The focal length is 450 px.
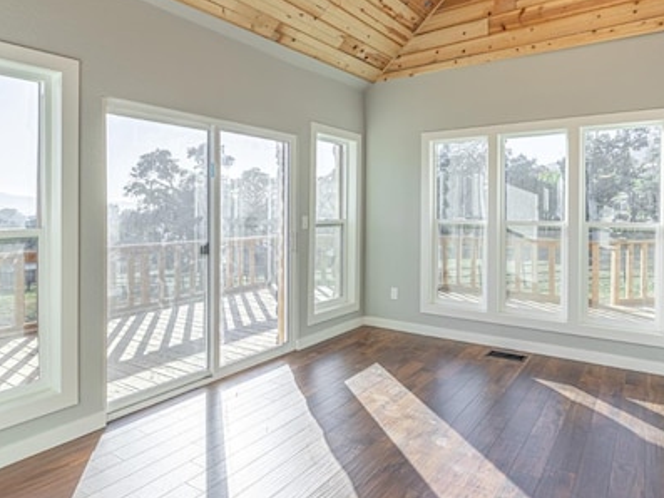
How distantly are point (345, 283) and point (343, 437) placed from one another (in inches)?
96.9

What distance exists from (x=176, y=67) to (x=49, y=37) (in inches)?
31.8

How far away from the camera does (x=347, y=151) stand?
5.07 metres

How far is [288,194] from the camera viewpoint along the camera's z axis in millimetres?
4318

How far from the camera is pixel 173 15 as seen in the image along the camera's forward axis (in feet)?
10.4

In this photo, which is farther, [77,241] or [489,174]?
[489,174]

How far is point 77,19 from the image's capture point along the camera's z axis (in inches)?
106

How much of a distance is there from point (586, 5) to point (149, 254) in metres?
3.97

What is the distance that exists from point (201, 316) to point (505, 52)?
11.6 feet

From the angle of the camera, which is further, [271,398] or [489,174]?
[489,174]

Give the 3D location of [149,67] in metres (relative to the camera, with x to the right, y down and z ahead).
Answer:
(-1.21, -1.23, 3.08)

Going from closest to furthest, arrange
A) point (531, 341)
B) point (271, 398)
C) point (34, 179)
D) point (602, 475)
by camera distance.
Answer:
point (602, 475) < point (34, 179) < point (271, 398) < point (531, 341)

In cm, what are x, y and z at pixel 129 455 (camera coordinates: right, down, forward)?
(-108, 111, 268)

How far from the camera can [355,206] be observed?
5.09 meters

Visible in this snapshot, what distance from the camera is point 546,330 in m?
4.09

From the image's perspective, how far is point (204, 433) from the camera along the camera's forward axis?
288 centimetres

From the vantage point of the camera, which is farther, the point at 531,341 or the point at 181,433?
the point at 531,341

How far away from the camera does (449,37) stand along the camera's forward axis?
428 cm

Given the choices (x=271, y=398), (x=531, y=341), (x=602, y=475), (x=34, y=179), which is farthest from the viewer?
(x=531, y=341)

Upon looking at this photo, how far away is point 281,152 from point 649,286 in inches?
134

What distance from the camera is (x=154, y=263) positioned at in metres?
3.32

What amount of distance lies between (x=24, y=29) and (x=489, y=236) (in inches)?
152

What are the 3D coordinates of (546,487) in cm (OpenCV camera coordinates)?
(105, 115, 222)
